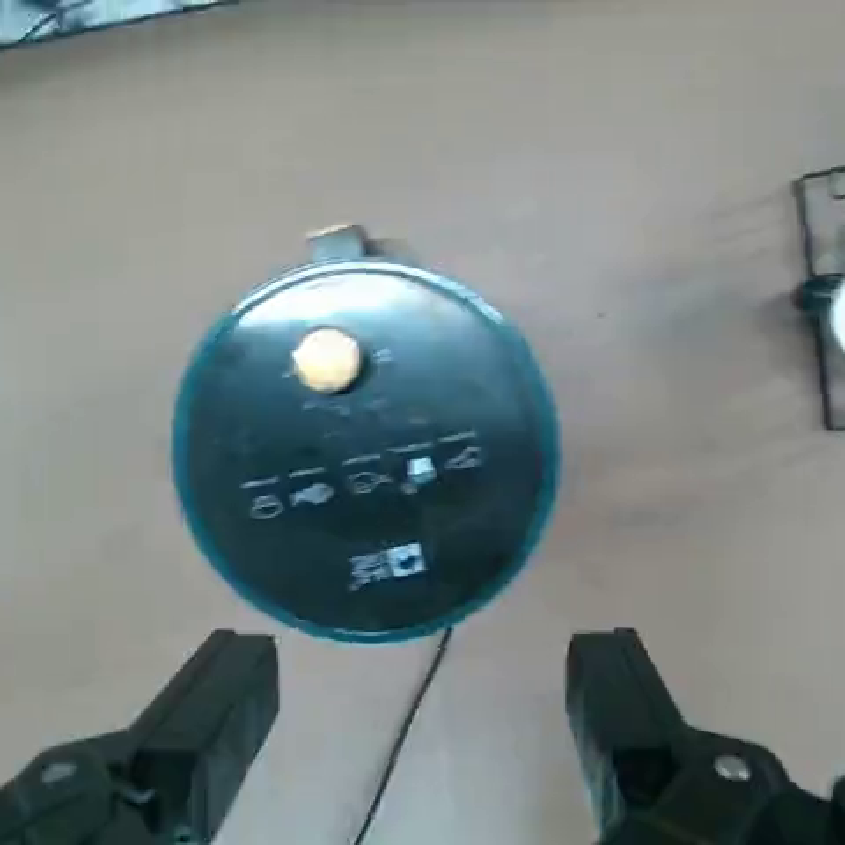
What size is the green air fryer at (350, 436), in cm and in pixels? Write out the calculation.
Real size ≈ 20.9 cm
Endpoints: (220, 320), (511, 579)
Size in the image = √((511 − 220)² + (579 − 320)²) = 390 px
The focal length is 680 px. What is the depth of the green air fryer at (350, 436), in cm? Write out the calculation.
Depth = focal length × real size / size in the image = 680 × 20.9 / 390 = 36.4 cm
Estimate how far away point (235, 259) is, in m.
0.61
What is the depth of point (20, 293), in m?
0.61
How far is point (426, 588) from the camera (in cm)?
37.2
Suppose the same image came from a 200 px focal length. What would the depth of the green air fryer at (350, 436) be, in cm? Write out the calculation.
Depth = focal length × real size / size in the image = 200 × 20.9 / 390 = 10.7 cm
